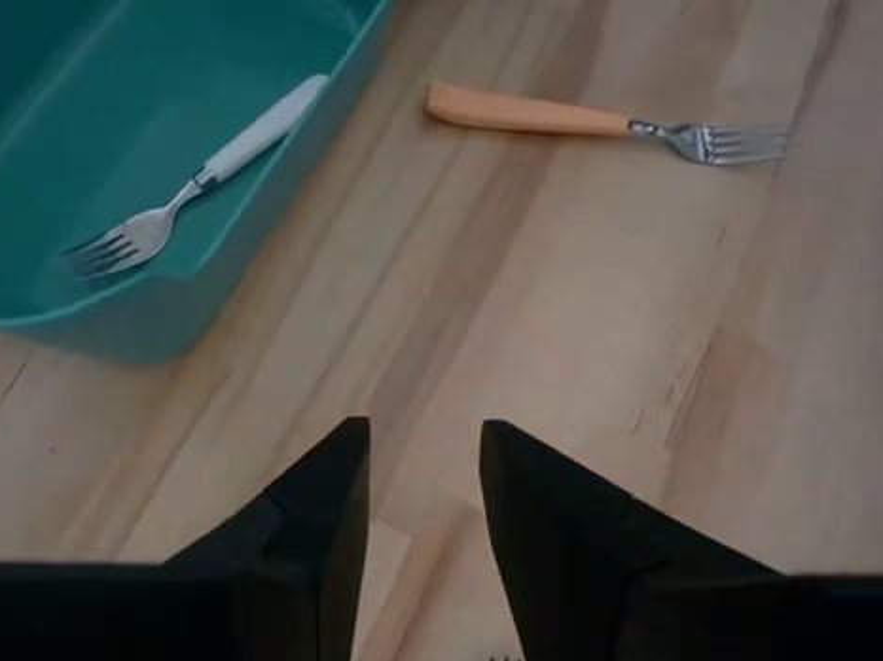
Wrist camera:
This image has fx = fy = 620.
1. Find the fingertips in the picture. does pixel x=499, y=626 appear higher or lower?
lower
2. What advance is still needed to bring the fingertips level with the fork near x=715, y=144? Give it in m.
about 0.264 m
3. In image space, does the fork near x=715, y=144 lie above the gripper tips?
yes
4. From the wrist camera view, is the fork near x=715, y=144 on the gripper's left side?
no
